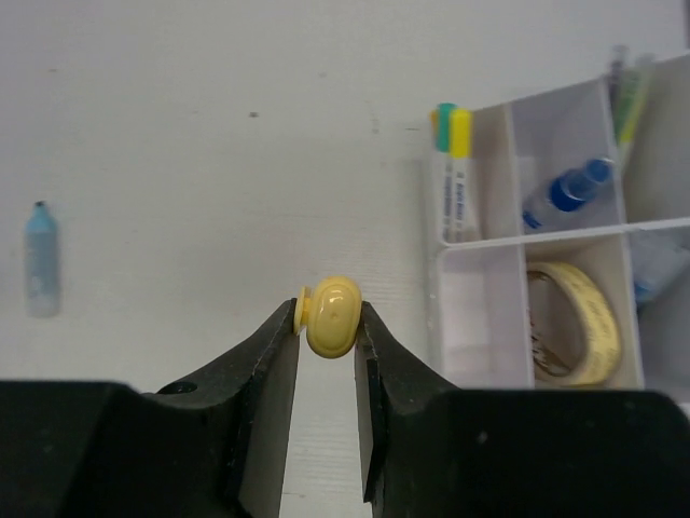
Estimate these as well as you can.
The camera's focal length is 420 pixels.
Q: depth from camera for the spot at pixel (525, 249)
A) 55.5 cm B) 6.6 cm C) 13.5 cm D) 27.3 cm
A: D) 27.3 cm
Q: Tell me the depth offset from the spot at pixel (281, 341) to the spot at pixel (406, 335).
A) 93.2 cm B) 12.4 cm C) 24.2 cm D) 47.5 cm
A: C) 24.2 cm
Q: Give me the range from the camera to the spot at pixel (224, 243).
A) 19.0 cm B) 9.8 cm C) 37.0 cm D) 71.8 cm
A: C) 37.0 cm
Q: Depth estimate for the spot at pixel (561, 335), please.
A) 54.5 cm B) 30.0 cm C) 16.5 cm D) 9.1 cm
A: B) 30.0 cm
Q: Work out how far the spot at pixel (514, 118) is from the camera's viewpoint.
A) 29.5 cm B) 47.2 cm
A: A) 29.5 cm
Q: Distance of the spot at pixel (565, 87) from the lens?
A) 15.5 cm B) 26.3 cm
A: B) 26.3 cm
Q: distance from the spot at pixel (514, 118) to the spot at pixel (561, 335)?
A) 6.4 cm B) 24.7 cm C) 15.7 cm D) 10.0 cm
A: C) 15.7 cm
